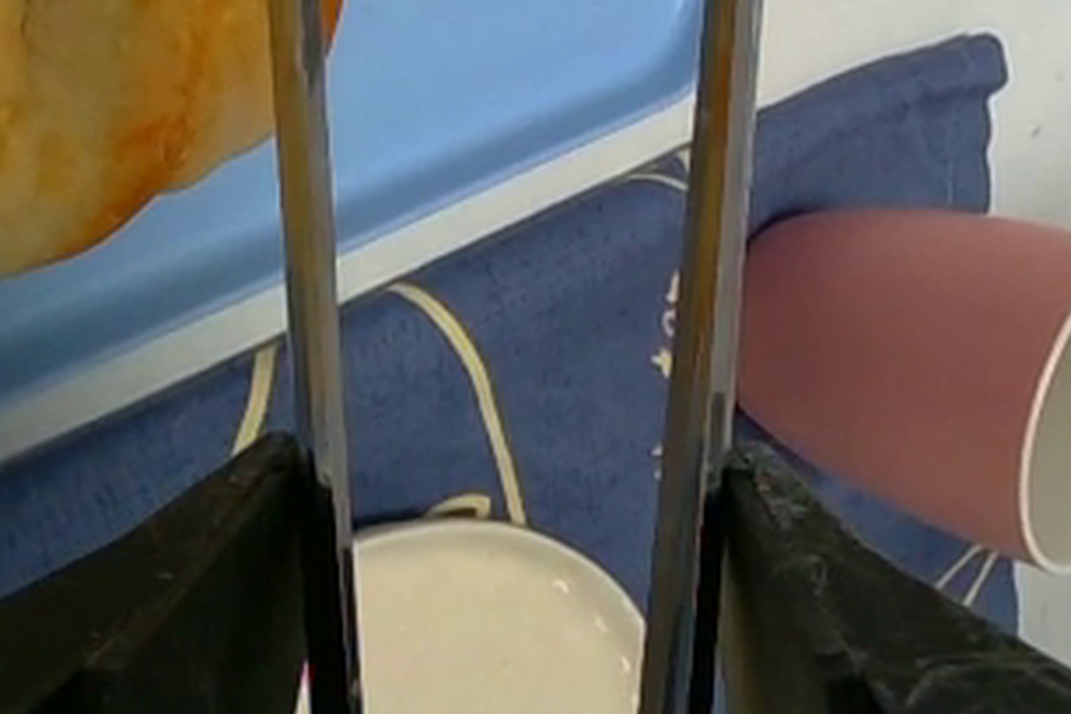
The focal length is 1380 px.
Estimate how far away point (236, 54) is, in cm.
20.6
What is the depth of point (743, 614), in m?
0.118
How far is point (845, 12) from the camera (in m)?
0.387
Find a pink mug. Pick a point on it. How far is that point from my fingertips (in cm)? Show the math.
Where the fingertips would meet: at (511, 469), depth ≈ 14.9 cm
Pink mug: at (943, 379), depth ≈ 32.1 cm
Forward = object depth − fingertip depth = 32.1 − 14.9 = 17.2 cm
Right of the fingertips ≈ 9.5 cm
Down from the fingertips ≈ -0.1 cm
Distance = √(forward² + right² + down²) = √(17.2² + 9.5² + (-0.1)²) = 19.6 cm
